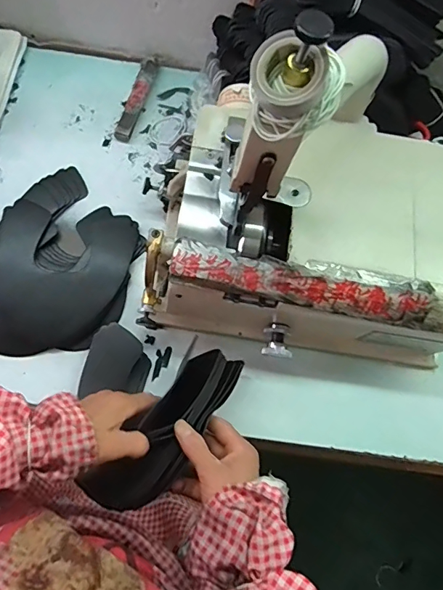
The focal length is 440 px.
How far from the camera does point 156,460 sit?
0.446m

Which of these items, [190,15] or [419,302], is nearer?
[419,302]

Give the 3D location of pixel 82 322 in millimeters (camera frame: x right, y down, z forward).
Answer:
(-177, 35, 549)

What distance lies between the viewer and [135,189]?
611 mm

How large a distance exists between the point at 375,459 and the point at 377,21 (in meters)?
0.510

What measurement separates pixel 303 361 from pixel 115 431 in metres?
0.268

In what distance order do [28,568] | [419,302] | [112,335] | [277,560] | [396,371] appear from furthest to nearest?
[396,371], [112,335], [419,302], [277,560], [28,568]

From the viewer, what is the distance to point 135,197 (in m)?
0.608

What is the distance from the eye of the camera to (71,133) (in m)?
0.625

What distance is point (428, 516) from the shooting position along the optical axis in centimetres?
122.4

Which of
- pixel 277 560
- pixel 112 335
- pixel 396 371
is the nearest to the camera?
pixel 277 560

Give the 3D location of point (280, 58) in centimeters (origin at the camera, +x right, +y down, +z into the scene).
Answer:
(3.9, -15.6, 28.3)

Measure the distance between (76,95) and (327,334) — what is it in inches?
19.94

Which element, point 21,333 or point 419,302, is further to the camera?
point 21,333

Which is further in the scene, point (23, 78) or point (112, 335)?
point (23, 78)

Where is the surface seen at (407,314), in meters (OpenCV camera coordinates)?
(0.191, 0.019, 0.468)

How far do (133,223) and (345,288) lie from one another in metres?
0.291

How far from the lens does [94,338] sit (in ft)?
1.781

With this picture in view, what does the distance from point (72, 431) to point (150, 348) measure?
0.618 ft

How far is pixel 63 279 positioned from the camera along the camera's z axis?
55.5 cm

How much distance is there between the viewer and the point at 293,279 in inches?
17.93

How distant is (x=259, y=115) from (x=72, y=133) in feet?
1.379

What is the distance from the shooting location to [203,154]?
0.478 meters
